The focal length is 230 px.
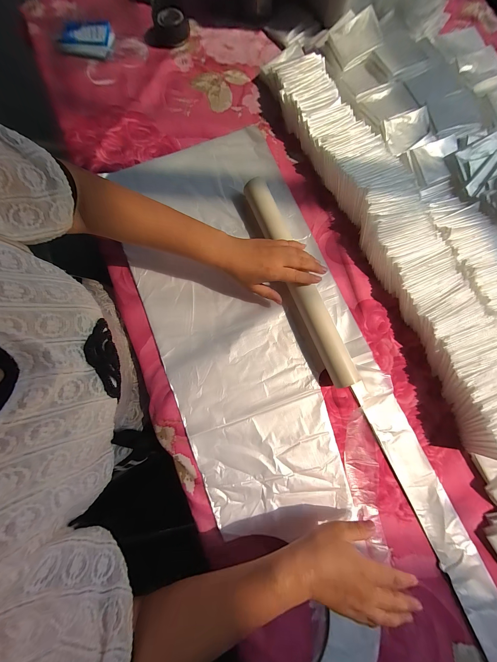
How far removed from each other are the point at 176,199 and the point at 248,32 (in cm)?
37.1

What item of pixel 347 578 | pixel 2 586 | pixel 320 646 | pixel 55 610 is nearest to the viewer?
pixel 2 586

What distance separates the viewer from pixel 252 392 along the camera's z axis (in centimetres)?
36.3

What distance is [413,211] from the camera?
0.366 meters

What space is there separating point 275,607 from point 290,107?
2.331 ft

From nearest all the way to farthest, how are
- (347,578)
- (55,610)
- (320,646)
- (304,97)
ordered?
(55,610)
(347,578)
(320,646)
(304,97)

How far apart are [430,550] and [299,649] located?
0.715 ft

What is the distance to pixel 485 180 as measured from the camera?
36.9cm

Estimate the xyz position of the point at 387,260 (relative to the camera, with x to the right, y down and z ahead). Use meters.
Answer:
(0.219, -0.111, 0.368)

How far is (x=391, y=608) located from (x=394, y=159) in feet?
1.992

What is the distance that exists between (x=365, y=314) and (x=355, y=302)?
0.026 metres

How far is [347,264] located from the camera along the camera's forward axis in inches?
15.77

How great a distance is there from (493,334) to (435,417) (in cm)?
14.3

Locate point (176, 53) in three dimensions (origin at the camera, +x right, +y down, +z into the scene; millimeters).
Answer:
(-135, -521, 438)

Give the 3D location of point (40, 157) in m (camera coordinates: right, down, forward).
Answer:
(-0.205, -0.171, 0.230)

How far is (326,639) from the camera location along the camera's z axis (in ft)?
1.002

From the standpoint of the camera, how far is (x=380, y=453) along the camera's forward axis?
1.147 feet

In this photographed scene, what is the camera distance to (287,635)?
1.013 ft

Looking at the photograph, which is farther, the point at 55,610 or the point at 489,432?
the point at 489,432

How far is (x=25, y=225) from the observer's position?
9.38 inches

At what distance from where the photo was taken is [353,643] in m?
0.302

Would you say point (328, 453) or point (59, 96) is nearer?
point (328, 453)

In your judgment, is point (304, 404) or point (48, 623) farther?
point (304, 404)
